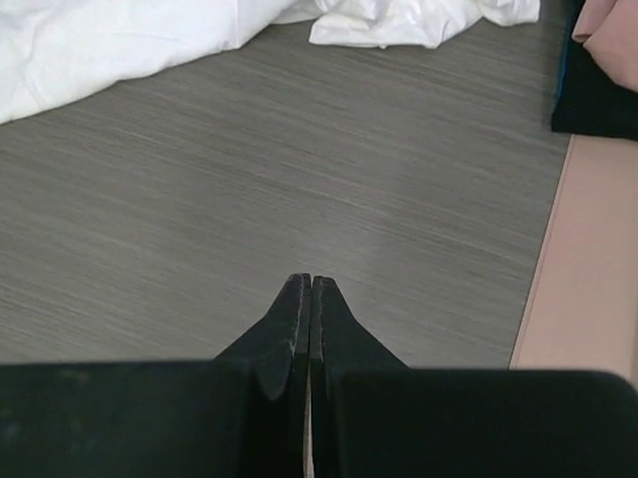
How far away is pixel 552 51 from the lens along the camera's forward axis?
0.389 meters

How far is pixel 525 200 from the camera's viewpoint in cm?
38.1

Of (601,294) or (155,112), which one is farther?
(155,112)

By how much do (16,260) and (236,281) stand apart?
17.3 centimetres

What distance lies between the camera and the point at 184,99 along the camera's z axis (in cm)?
39.9

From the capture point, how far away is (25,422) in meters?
0.032

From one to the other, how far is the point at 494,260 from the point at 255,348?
32.3 centimetres

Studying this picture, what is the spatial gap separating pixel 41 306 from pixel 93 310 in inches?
1.63

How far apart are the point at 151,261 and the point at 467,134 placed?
0.850 ft

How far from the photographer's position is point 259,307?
38.5 cm

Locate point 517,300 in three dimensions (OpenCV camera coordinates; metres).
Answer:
(0.146, 0.045, 0.377)

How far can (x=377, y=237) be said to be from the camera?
385mm

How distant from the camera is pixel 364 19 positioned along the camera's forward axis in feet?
1.197

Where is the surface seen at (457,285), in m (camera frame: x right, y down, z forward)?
(0.102, 0.034, 0.380)

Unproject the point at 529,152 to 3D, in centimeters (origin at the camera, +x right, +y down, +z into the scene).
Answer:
(15.9, -6.5, 38.4)

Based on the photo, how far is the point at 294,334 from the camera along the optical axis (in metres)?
0.095

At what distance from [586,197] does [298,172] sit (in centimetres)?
21.5

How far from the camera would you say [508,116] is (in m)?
0.387

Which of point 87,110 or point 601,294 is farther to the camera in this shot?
point 87,110

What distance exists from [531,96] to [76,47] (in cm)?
35.1
